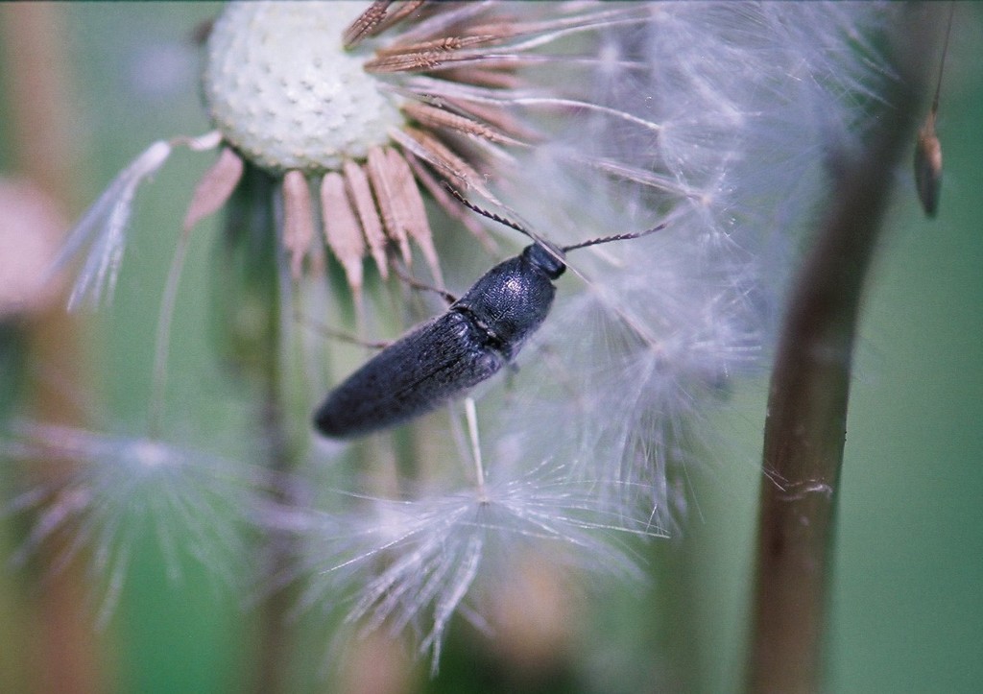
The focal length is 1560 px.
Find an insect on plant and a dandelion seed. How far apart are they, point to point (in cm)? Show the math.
Insect on plant: pixel (453, 342), depth ≈ 5.0 cm
Dandelion seed: pixel (460, 546), depth ≈ 4.9 cm
Difference across the image ≈ 0.6 cm
Depth difference = 5.0 − 4.9 = 0.1 cm
Total distance = √(difference across the image² + depth difference²) = √(0.6² + 0.1²) = 0.6 cm
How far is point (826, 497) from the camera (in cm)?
4.4
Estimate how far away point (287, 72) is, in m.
0.047
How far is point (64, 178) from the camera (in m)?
0.064
